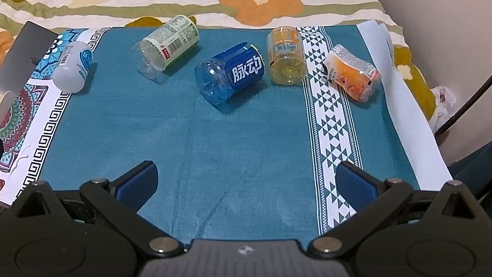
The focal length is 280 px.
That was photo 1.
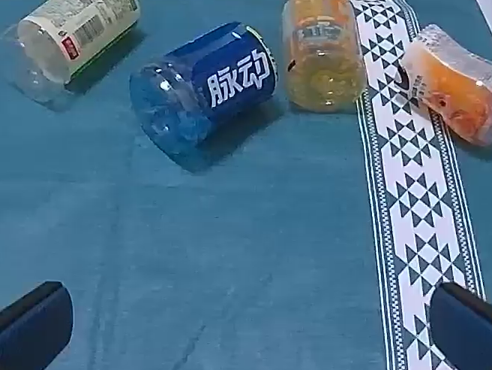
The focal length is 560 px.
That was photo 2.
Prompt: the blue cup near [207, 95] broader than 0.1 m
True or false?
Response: false

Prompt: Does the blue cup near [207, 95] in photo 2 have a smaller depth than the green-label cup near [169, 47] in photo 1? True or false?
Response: true

